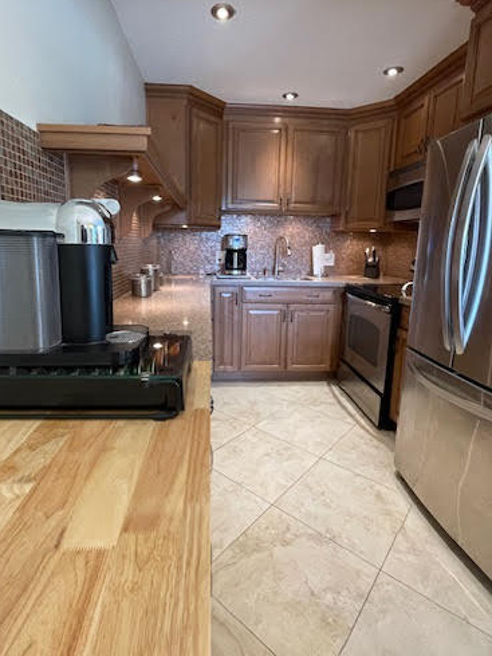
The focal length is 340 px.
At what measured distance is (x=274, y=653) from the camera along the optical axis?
3.50 ft

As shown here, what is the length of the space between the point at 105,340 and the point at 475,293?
1.22 meters

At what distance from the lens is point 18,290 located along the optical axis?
2.29ft

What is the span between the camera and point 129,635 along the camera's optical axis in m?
0.33

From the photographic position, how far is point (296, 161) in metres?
2.96

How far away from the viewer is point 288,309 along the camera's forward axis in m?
2.85

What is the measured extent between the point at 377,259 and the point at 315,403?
151cm

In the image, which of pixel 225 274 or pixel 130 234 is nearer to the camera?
pixel 130 234

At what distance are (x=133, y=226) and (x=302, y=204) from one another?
160cm

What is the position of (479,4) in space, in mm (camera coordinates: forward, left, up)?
(1515, -1078, 1502)

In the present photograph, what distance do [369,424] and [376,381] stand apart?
299 millimetres

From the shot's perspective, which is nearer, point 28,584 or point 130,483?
point 28,584

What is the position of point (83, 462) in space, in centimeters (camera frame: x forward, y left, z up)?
(57, 26, -21)

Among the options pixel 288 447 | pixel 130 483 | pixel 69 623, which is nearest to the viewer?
pixel 69 623

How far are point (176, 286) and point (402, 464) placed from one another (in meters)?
1.74

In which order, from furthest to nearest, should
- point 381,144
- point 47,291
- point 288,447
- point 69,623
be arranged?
point 381,144 → point 288,447 → point 47,291 → point 69,623

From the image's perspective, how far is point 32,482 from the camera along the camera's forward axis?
0.52 metres

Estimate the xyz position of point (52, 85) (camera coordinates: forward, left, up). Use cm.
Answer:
(104, 63, 80)

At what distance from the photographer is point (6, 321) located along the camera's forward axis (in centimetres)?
71

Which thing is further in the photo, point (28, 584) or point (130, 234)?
point (130, 234)

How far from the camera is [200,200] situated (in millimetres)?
2783

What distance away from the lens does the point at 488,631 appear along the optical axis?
3.85 feet

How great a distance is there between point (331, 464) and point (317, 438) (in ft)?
0.87
